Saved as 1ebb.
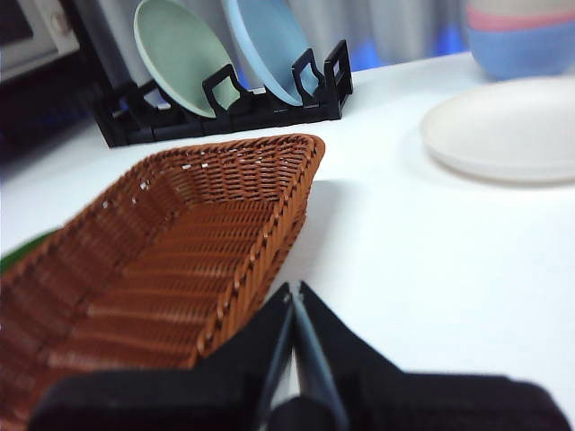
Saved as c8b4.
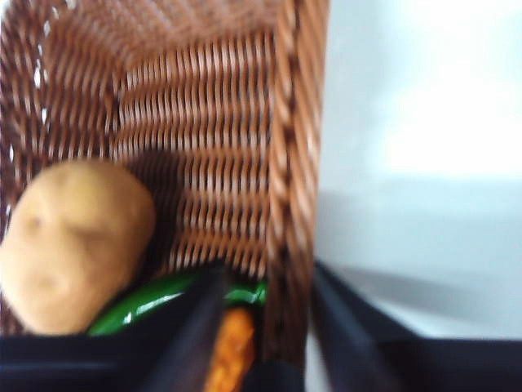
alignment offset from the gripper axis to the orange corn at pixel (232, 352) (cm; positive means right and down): [-1.5, 4.0]
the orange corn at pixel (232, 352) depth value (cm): 14.7
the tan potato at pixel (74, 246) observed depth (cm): 16.7
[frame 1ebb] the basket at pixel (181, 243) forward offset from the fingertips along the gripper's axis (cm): 24.7
